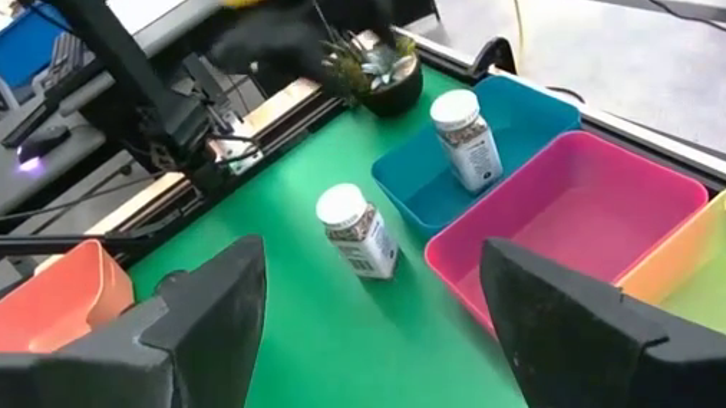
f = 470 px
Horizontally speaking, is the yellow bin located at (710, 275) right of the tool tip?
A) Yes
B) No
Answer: A
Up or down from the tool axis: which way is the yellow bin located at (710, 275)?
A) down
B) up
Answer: A
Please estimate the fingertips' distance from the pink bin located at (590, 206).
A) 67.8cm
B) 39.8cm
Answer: B
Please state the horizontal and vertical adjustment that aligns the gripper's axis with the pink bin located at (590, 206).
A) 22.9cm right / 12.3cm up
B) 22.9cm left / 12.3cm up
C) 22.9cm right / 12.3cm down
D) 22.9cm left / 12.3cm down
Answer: C
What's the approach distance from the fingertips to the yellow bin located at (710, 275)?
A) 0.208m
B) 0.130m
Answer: A
